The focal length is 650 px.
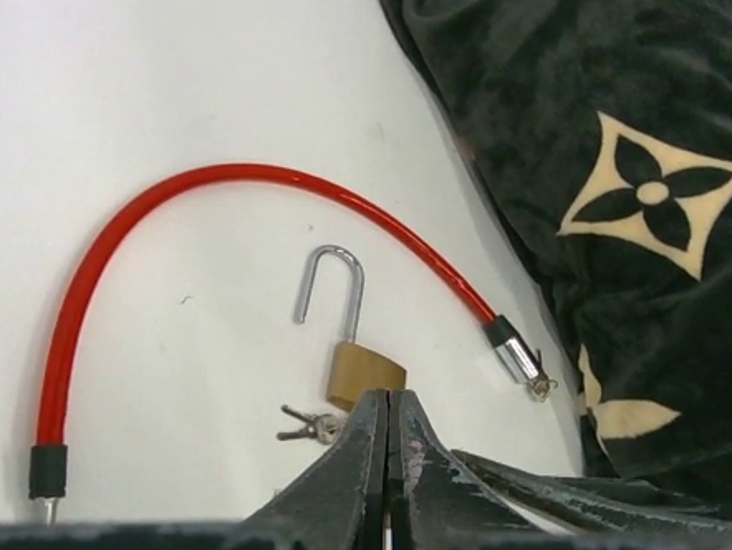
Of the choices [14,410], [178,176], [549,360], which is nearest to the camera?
[14,410]

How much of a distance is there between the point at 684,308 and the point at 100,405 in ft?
1.389

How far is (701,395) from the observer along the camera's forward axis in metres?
0.488

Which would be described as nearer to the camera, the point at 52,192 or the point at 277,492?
the point at 277,492

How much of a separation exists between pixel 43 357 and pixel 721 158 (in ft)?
1.640

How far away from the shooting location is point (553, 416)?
1.858 ft

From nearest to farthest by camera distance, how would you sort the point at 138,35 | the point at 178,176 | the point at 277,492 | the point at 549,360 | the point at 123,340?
the point at 277,492 → the point at 123,340 → the point at 178,176 → the point at 138,35 → the point at 549,360

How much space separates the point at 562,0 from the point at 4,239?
48.9 centimetres

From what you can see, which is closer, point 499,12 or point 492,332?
point 492,332

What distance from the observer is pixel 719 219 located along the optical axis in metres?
0.497

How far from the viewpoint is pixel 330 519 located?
0.078 meters

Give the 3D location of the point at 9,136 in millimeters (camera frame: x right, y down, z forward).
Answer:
(-210, -81, 396)

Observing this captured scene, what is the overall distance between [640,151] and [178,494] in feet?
1.424

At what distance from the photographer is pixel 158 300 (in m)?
0.400

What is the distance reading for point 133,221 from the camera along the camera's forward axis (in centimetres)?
40.7

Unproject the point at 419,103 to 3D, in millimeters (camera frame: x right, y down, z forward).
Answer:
(55, -172, 665)

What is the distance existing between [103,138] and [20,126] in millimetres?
48

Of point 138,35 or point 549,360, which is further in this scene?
point 549,360

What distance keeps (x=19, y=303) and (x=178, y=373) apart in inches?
3.62

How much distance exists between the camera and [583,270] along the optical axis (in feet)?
1.822

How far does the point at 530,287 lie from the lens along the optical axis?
0.633 meters

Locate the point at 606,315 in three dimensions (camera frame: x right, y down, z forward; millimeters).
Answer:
(208, 35, 546)

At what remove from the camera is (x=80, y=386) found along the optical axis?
35.1 cm
